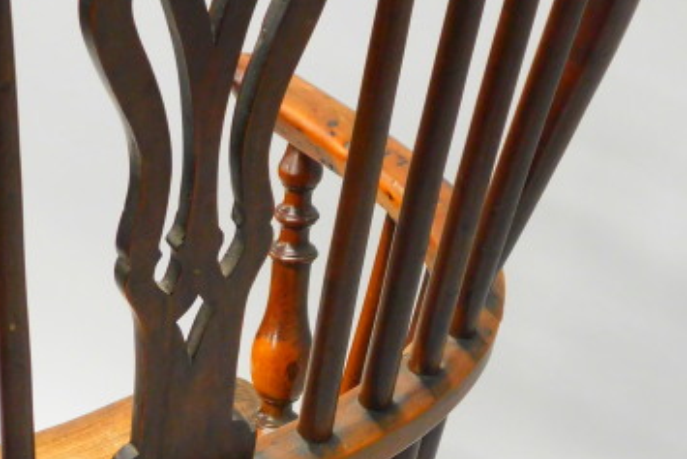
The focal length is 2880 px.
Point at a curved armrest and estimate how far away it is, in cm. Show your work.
Position in the image: (333, 144)
Endpoints: (238, 64), (442, 221)
Size in pixels = √((442 - 238)² + (221 - 64)²) = 257 px
True size ≈ 18.3 cm
Depth = focal length · true size / size in pixels = 2880 · 18.3 / 257 = 205.1 cm
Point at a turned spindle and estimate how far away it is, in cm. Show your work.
Position in the image: (287, 295)
Endpoints: (271, 427), (300, 153)
Size in pixels = √((300 - 271)² + (427 - 153)²) = 276 px
True size ≈ 21.1 cm
Depth = focal length · true size / size in pixels = 2880 · 21.1 / 276 = 220.2 cm
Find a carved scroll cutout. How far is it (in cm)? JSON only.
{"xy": [196, 248], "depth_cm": 163.2}
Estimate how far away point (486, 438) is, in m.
2.786
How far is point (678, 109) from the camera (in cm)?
253.2
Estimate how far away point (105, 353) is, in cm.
290.9
